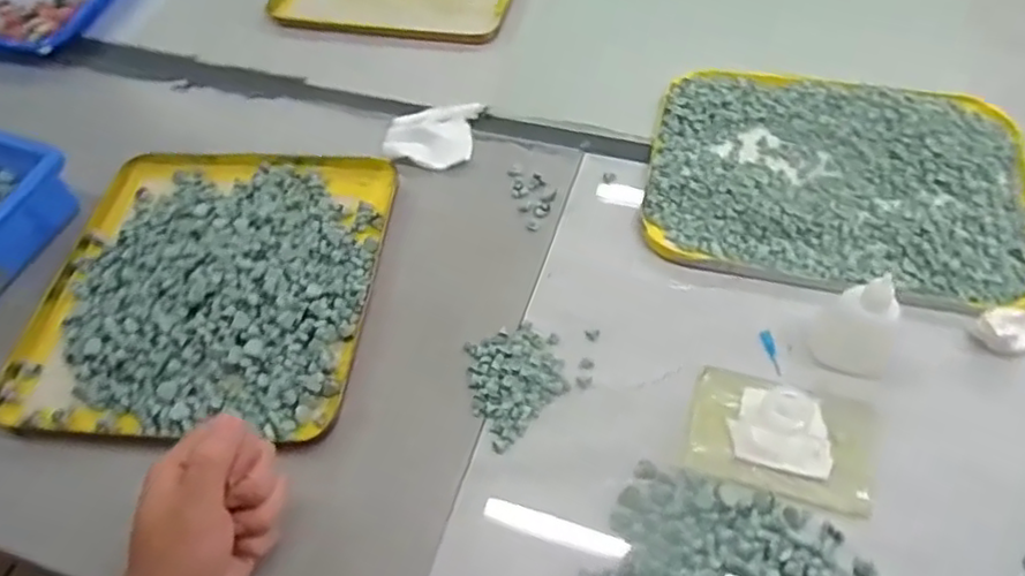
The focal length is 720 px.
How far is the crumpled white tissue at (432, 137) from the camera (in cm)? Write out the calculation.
Endpoints: (381, 145), (472, 136)
True span ≈ 7.9 cm
Span in the image = √((472 - 381)² + (145 - 136)²) = 91 px
Depth = focal length × true span / span in the image = 720 × 7.9 / 91 = 62.5 cm
